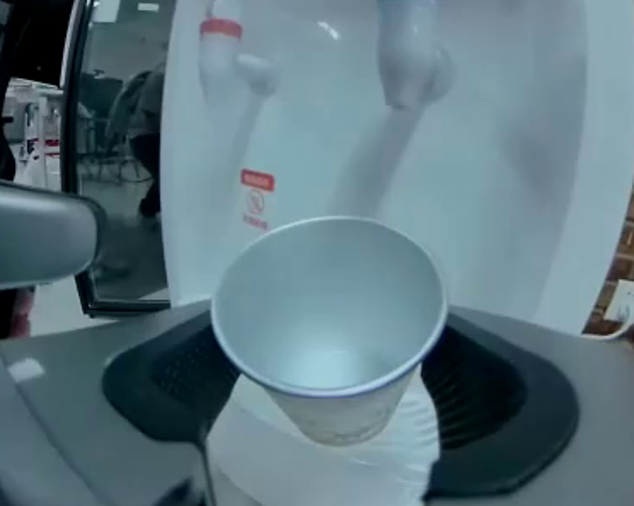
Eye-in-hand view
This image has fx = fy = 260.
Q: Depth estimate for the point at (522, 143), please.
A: That's 9 cm.
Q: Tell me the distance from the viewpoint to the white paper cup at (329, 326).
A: 11 cm or so.
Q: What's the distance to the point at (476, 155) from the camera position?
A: Maybe 10 cm.
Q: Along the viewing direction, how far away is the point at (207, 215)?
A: The camera is 21 cm from the point at (207, 215).
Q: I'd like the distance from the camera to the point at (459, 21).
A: 8 cm or so.
